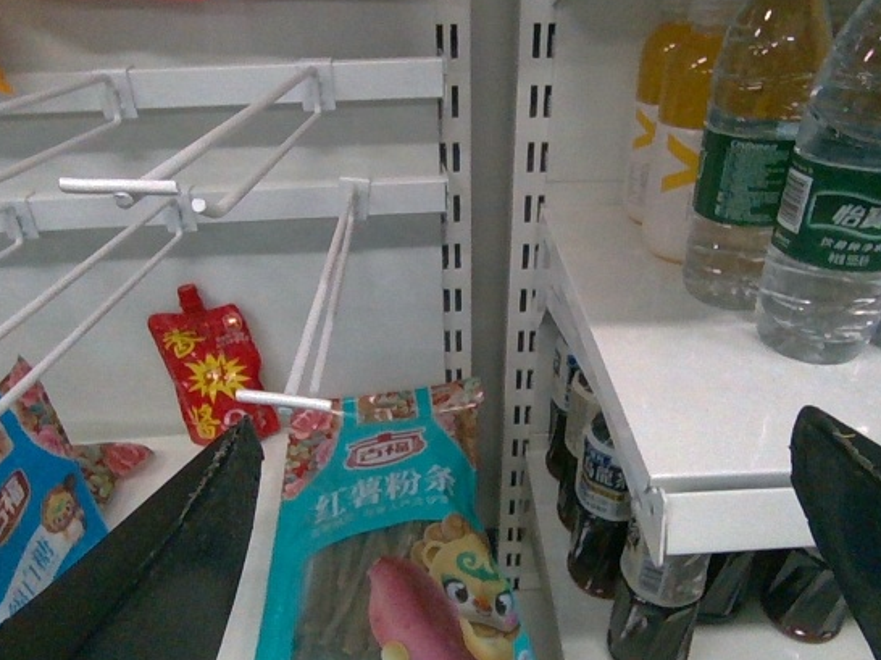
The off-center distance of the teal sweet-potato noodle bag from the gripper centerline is 61mm left.
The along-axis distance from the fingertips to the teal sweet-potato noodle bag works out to 257mm.
